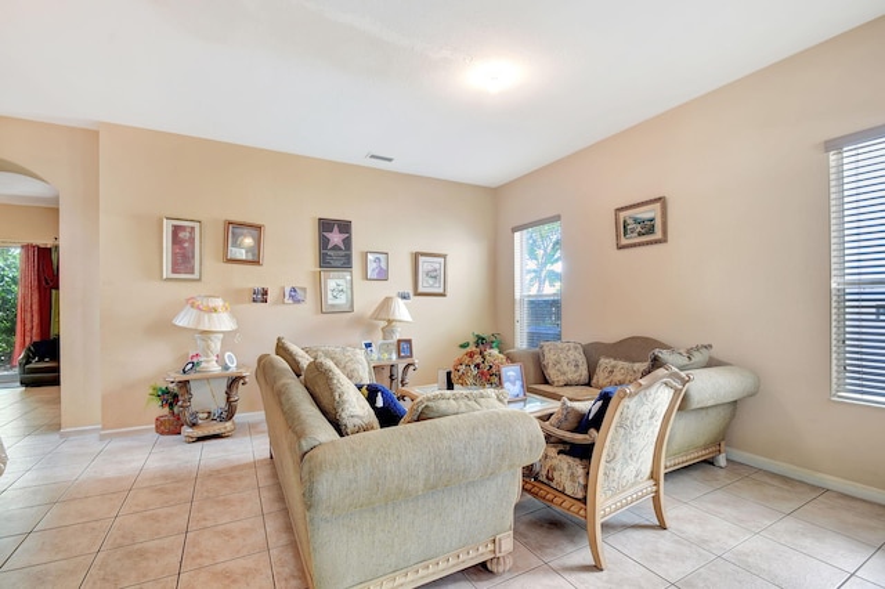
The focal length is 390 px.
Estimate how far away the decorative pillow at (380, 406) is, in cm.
206.2
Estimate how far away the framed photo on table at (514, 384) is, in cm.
280.7
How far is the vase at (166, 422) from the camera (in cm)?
362.1
